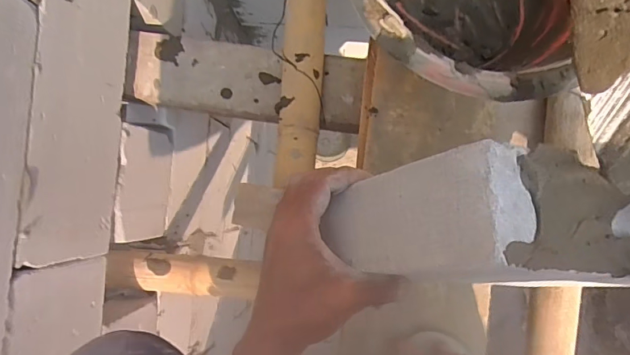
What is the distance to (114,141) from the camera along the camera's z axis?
66.3 centimetres

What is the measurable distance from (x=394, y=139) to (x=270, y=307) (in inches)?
11.65

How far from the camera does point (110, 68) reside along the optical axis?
24.94 inches

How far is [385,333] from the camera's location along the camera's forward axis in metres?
0.545

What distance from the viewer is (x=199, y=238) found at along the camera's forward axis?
3.426ft

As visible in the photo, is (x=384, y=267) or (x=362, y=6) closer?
(x=384, y=267)

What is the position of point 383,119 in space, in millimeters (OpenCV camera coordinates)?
(86, -73, 572)

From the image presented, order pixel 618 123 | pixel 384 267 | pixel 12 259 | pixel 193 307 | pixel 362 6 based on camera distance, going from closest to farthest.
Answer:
1. pixel 618 123
2. pixel 384 267
3. pixel 362 6
4. pixel 12 259
5. pixel 193 307

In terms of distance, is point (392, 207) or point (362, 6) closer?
point (392, 207)

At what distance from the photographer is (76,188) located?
574 mm

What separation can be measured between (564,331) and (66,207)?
2.177 ft

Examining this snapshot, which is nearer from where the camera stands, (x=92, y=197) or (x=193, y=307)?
(x=92, y=197)

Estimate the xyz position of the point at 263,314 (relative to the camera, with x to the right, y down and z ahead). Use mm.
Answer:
(-40, 108, 355)

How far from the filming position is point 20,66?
1.525 feet

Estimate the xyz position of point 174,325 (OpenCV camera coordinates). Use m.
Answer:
(-0.315, 0.332, 1.020)

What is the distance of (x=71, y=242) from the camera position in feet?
1.884

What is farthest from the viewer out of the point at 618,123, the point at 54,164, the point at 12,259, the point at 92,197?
the point at 92,197

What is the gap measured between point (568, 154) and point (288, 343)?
0.239 meters

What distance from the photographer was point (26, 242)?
19.33 inches

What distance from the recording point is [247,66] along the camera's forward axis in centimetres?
73.7

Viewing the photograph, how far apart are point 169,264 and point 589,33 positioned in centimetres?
73.5

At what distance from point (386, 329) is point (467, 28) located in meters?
0.386

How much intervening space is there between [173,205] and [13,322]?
438 millimetres
